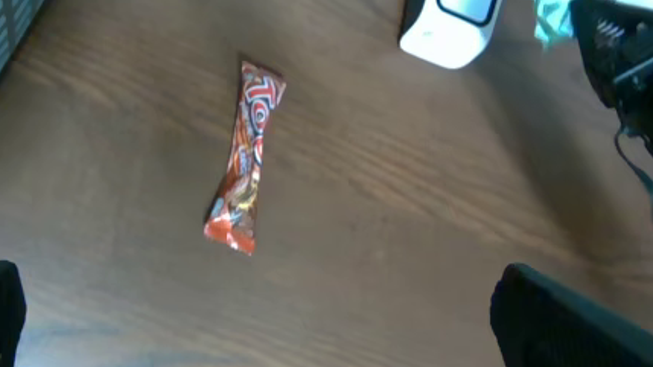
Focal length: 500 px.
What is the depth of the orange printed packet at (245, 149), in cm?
49.4
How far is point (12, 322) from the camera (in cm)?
9.7
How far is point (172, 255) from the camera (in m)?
0.445
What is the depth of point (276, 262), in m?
0.468
